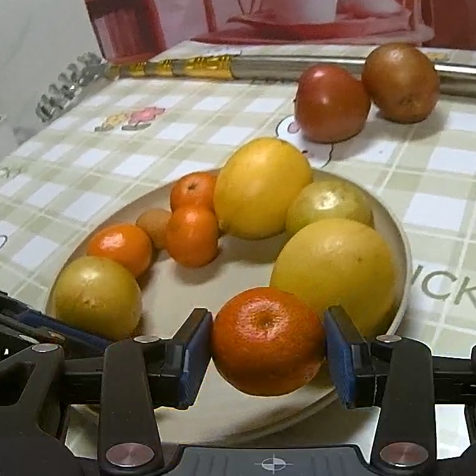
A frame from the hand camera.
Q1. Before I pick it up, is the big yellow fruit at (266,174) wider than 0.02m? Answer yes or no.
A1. Yes.

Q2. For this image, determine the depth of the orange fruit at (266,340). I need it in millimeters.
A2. Roughly 121mm.

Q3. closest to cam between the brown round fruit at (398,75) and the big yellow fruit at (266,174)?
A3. The big yellow fruit.

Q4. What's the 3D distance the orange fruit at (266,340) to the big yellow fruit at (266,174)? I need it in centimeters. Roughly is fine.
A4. Roughly 15cm.

